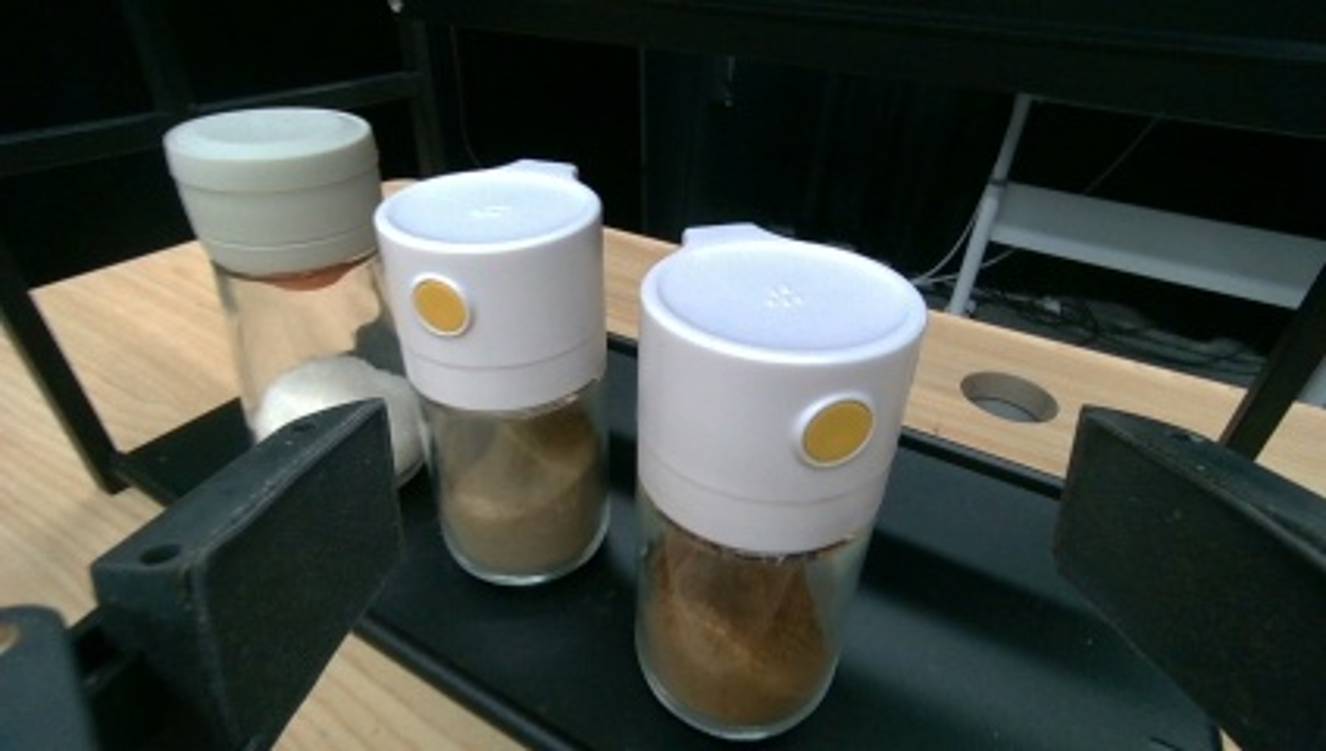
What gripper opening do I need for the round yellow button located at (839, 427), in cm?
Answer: The span of the round yellow button located at (839, 427) from edge to edge is 1.5cm.
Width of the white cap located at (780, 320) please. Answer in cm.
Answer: The white cap located at (780, 320) has a width of 5.4cm.
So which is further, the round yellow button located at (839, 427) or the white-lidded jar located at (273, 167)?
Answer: Of the round yellow button located at (839, 427) and the white-lidded jar located at (273, 167), the one with the larger depth is the white-lidded jar.
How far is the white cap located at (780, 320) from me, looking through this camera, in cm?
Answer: The range from the camera to the white cap located at (780, 320) is 13.4cm.
